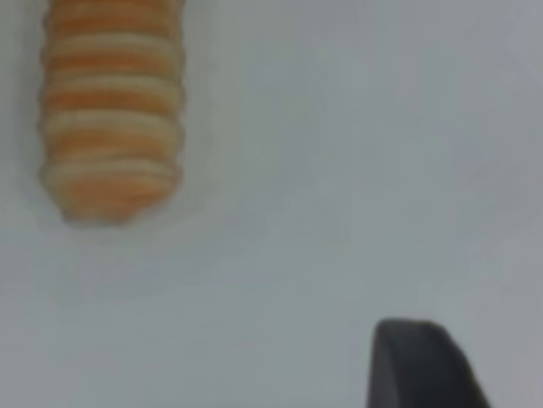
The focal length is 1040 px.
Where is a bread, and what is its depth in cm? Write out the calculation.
Position in the image: (111, 62)
Edge pixels: (41, 64), (185, 64)
Span in pixels = 185 - 41 = 144 px
Actual span ≈ 6.3 cm
Distance from the camera = focal length * actual span / span in pixels = 1040 * 6.3 / 144 = 45.5 cm
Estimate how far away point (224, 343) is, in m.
0.450
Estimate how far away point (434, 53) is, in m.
0.497
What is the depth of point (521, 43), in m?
0.502
